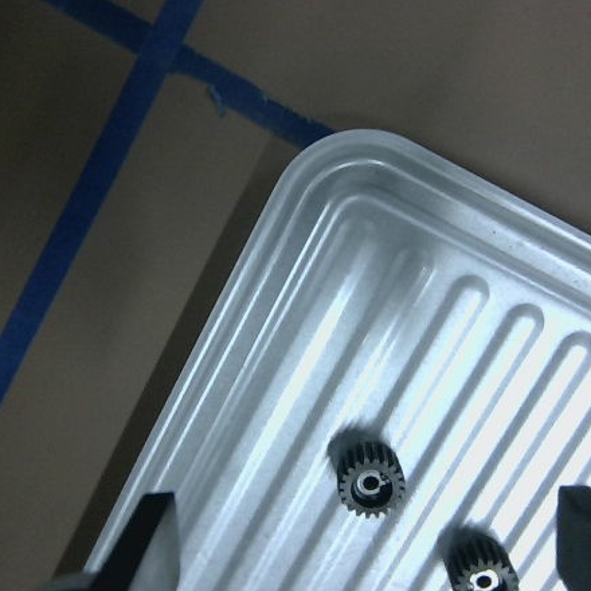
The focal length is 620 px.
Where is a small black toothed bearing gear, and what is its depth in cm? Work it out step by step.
Location: (372, 485)
Edges: (357, 443), (380, 512)
Size in pixels = √((380 − 357)² + (512 − 443)²) = 73 px
Actual size ≈ 2.3 cm
Depth = focal length × actual size ÷ size in pixels = 620 × 2.3 ÷ 73 = 19.5 cm
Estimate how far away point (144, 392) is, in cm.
20.5
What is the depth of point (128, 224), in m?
0.196
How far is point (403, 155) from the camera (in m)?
0.182
